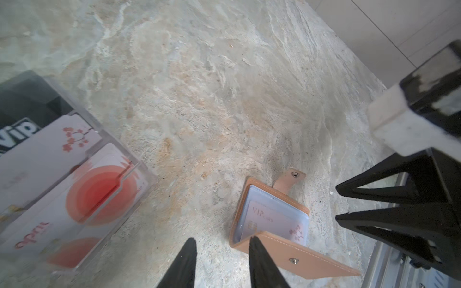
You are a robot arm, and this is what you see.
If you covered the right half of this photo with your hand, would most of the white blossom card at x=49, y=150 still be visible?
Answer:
yes
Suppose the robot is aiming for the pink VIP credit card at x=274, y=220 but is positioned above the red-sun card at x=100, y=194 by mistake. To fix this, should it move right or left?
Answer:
right
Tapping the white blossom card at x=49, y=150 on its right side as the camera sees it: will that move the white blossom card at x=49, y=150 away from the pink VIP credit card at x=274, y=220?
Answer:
yes
